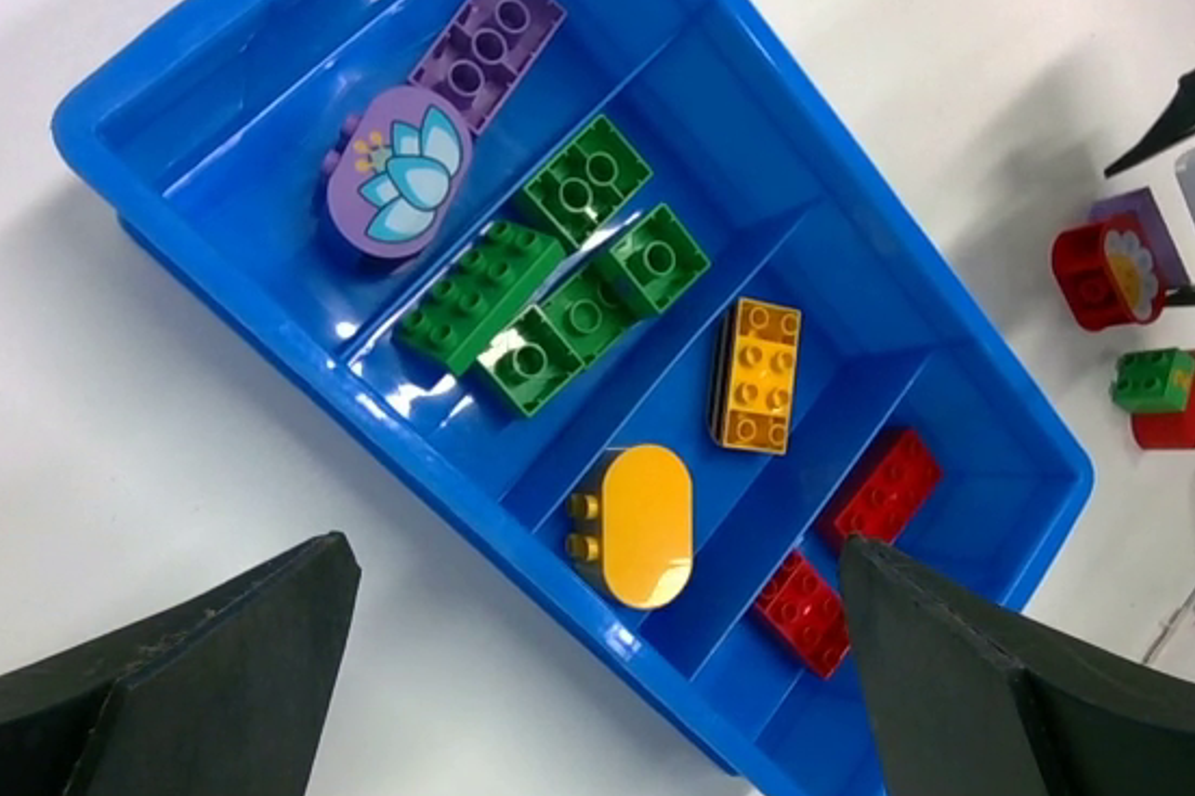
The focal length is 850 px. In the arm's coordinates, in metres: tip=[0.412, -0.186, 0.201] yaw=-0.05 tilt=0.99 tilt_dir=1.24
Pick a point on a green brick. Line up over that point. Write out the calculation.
Green brick: pixel (477, 297)
Going straight down, the gripper lands at: (417, 528)
Offset right in the picture ≈ 0.015 m
Offset up in the picture ≈ 0.084 m
Picture right, in the arm's axes = (cos(yaw), sin(yaw)) = (cos(-0.05), sin(-0.05)) = (0.999, -0.050)
Picture up, in the arm's axes = (-sin(yaw), cos(yaw)) = (0.050, 0.999)
Move = offset right · picture right + offset up · picture up = 0.015 · (0.999, -0.050) + 0.084 · (0.050, 0.999) = (0.019, 0.083) m
Target = tip + move = (0.412, -0.186) + (0.019, 0.083) = (0.431, -0.103) m
Distance to move = √(0.019² + 0.083²) = 0.085 m
Lined up to begin with (within 0.02 m)? 0.085 ≥ 0.02, so no
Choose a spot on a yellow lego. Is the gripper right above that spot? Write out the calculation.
Yellow lego: pixel (631, 511)
Going straight down, the gripper lands at: (417, 528)
Offset right in the picture ≈ 0.075 m
Offset up in the picture ≈ 0.006 m
Picture right, in the arm's axes = (cos(yaw), sin(yaw)) = (cos(-0.05), sin(-0.05)) = (0.999, -0.050)
Picture up, in the arm's axes = (-sin(yaw), cos(yaw)) = (0.050, 0.999)
Move = offset right · picture right + offset up · picture up = 0.075 · (0.999, -0.050) + 0.006 · (0.050, 0.999) = (0.075, 0.002) m
Target = tip + move = (0.412, -0.186) + (0.075, 0.002) = (0.487, -0.184) m
Distance to move = √(0.075² + 0.002²) = 0.075 m
Lined up (within 0.02 m)? 0.075 ≥ 0.02, so no
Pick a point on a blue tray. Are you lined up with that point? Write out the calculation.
Blue tray: pixel (202, 133)
Going straight down, the gripper lands at: (417, 528)
Offset right in the picture ≈ -0.076 m
Offset up in the picture ≈ 0.132 m
Picture right, in the arm's axes = (cos(yaw), sin(yaw)) = (cos(-0.05), sin(-0.05)) = (0.999, -0.050)
Picture up, in the arm's axes = (-sin(yaw), cos(yaw)) = (0.050, 0.999)
Move = offset right · picture right + offset up · picture up = -0.076 · (0.999, -0.050) + 0.132 · (0.050, 0.999) = (-0.069, 0.136) m
Target = tip + move = (0.412, -0.186) + (-0.069, 0.136) = (0.343, -0.050) m
Distance to move = √((-0.069)² + 0.136²) = 0.153 m
Lined up (within 0.02 m)? 0.153 ≥ 0.02, so no
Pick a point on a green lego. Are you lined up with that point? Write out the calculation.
Green lego: pixel (1150, 381)
Going straight down, the gripper lands at: (417, 528)
Offset right in the picture ≈ 0.404 m
Offset up in the picture ≈ 0.073 m
Picture right, in the arm's axes = (cos(yaw), sin(yaw)) = (cos(-0.05), sin(-0.05)) = (0.999, -0.050)
Picture up, in the arm's axes = (-sin(yaw), cos(yaw)) = (0.050, 0.999)
Move = offset right · picture right + offset up · picture up = 0.404 · (0.999, -0.050) + 0.073 · (0.050, 0.999) = (0.407, 0.053) m
Target = tip + move = (0.412, -0.186) + (0.407, 0.053) = (0.819, -0.133) m
Distance to move = √(0.407² + 0.053²) = 0.410 m
Lined up (within 0.02 m)? 0.410 ≥ 0.02, so no
